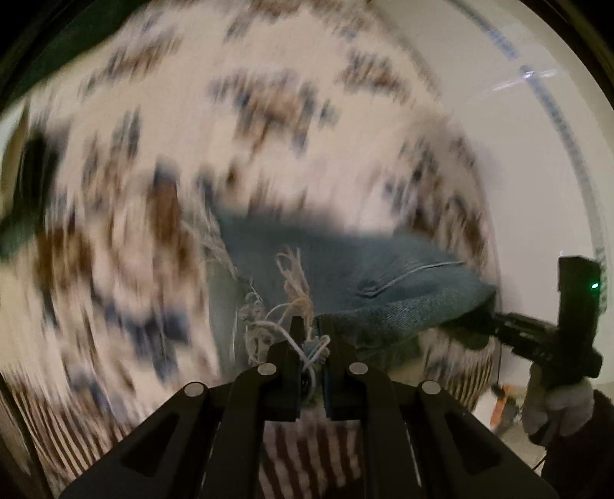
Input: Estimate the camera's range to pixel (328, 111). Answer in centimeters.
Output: About 34.3 cm.
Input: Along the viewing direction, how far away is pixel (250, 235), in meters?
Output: Its depth is about 0.282 m.
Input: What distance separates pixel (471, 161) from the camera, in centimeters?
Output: Roughly 46.9 cm.
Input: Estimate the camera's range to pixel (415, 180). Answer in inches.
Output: Close to 15.0 in.
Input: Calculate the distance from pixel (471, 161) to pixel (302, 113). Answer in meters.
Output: Best guess: 0.459 m.
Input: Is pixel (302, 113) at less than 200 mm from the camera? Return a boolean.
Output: false
